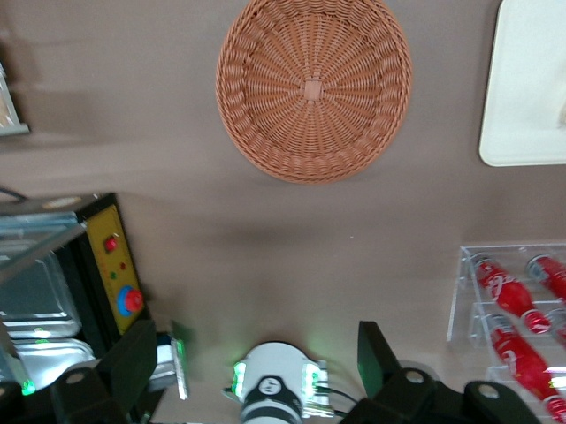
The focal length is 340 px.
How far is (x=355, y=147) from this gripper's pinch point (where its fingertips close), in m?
0.451

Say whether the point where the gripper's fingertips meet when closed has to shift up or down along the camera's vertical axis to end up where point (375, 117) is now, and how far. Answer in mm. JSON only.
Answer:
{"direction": "up", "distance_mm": 212}

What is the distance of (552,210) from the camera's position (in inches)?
23.78

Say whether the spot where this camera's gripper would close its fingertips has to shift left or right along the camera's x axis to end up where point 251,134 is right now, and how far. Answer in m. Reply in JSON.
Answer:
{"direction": "left", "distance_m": 0.044}

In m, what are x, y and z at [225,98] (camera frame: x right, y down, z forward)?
(-0.093, -0.182, 0.528)

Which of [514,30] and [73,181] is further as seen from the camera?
[73,181]

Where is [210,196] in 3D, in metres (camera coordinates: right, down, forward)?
(-0.139, -0.038, 0.642)

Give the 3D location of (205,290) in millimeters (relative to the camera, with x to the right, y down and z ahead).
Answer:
(-167, 154, 716)

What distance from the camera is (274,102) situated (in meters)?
0.566

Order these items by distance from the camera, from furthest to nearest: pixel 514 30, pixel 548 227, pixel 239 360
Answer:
pixel 239 360
pixel 548 227
pixel 514 30

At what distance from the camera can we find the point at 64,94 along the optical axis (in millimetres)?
595

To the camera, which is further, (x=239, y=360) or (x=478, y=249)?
(x=239, y=360)

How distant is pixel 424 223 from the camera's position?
0.630 meters

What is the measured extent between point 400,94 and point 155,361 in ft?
1.614

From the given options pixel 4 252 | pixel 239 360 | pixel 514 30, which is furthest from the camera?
pixel 239 360

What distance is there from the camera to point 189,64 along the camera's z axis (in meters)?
0.562

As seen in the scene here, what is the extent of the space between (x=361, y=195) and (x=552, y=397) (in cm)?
37.8

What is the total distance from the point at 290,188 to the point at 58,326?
1.504 ft

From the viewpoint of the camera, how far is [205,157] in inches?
24.28

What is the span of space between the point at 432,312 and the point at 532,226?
24.4cm

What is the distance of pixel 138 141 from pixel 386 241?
49.1 cm

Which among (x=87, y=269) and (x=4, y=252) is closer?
(x=4, y=252)

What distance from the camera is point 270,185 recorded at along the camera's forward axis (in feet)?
2.056

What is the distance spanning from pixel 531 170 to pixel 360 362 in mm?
603

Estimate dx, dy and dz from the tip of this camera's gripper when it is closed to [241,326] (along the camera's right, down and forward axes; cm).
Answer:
(-8.2, 18.6, 57.9)

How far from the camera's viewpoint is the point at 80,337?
58.1 cm

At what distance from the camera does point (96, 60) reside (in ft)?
1.874
